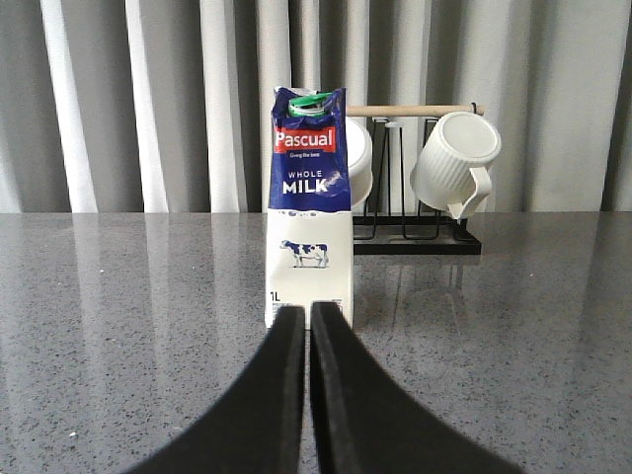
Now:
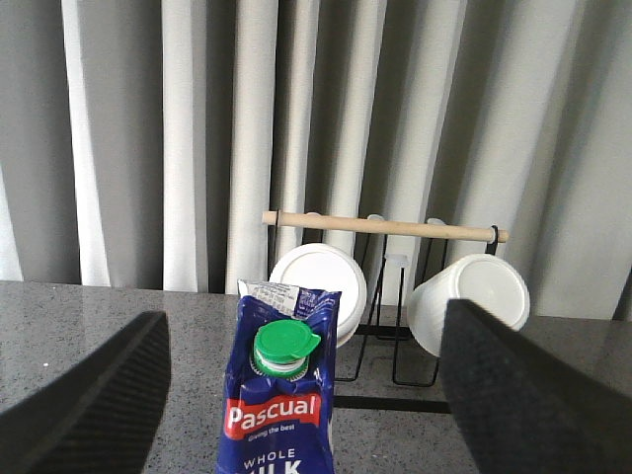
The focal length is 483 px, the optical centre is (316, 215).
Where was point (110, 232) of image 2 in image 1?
[166, 162]
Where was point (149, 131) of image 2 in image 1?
[192, 78]
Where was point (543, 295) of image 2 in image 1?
[537, 193]
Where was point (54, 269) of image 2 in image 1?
[122, 203]
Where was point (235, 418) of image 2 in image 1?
[280, 138]
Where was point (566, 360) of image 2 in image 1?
[556, 230]
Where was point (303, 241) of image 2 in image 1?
hidden
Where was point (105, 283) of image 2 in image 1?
[164, 210]
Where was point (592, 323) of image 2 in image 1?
[582, 212]
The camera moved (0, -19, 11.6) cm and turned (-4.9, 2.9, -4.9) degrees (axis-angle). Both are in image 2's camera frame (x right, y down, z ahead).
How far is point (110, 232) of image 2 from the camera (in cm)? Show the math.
In image 1: (166, 162)
Lens distortion: small
Without the rotation = (166, 162) rotated by (4.9, -2.9, 4.9) degrees = (143, 104)
Shift in y = 104 − 232 = -128 px
Pixels from centre = 104 − 215 = -111 px
Depth = (focal length × move down − pixels from centre × move ahead) / shift = (483 × (-19) − (-111) × 11.6) / (-128) = (-9177 − (-1287.6)) / (-128) = -7889.4 / (-128) = 61.6 cm
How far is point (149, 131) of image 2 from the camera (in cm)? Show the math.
In image 1: (192, 78)
Lens distortion: small
Without the rotation = (192, 78) rotated by (4.9, -2.9, 4.9) degrees = (176, 18)
Shift in y = 18 − 131 = -113 px
Pixels from centre = 18 − 215 = -197 px
Depth = (focal length × move down − pixels from centre × move ahead) / shift = (483 × (-19) − (-197) × 11.6) / (-113) = (-9177 − (-2285.2)) / (-113) = -6891.8 / (-113) = 61.0 cm
